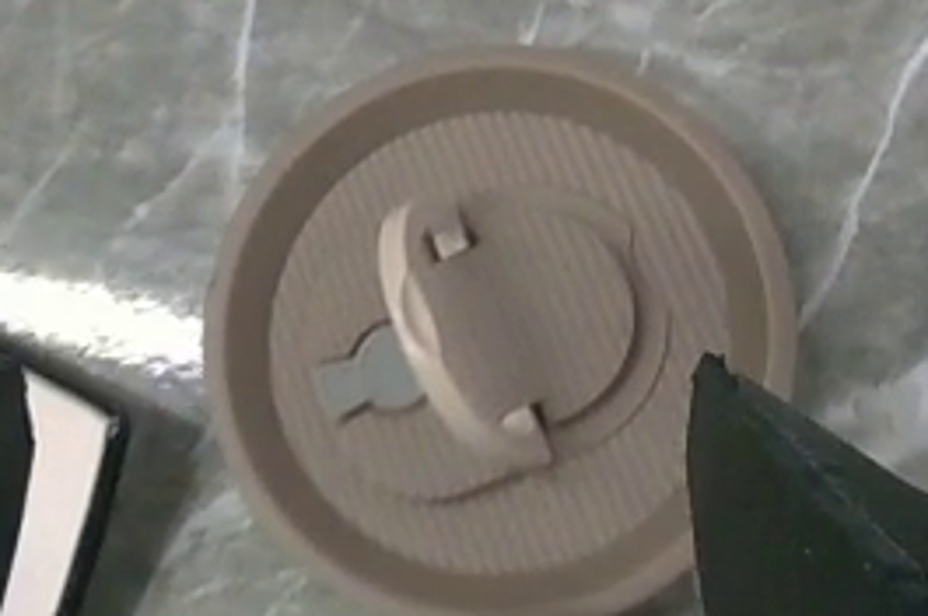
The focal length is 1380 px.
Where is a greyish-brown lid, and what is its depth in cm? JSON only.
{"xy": [485, 271], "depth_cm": 26.8}
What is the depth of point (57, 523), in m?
0.271
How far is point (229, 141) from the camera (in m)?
0.306
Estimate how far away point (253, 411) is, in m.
0.273
